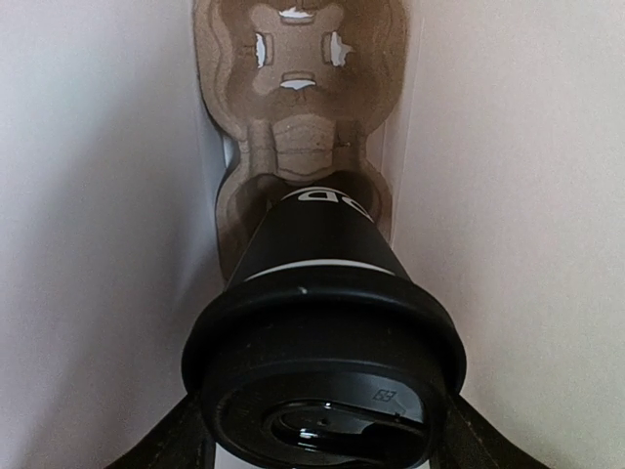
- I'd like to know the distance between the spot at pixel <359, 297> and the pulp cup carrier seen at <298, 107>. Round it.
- 14 cm
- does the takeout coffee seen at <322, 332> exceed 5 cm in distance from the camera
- yes
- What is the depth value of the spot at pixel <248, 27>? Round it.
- 17 cm
